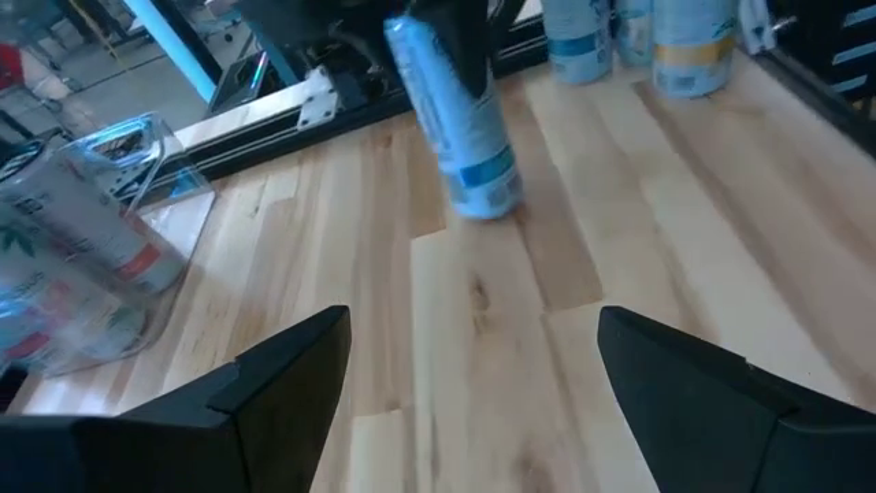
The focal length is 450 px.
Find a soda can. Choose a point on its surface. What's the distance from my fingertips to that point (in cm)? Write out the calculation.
Where the fingertips would meet: pixel (482, 328), depth ≈ 11.0 cm
Soda can: pixel (47, 191), depth ≈ 35.0 cm
Ahead = object depth - fingertip depth = 35.0 - 11.0 = 24.0 cm
Right of the fingertips ≈ -32.4 cm
Down from the fingertips ≈ -6.7 cm
Straight-line distance = √(ahead² + right² + down²) = √(24.0² + (-32.4)² + (-6.7)²) = 40.9 cm
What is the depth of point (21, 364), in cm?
40.4
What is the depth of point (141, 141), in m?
0.505
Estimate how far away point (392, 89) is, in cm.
52.0
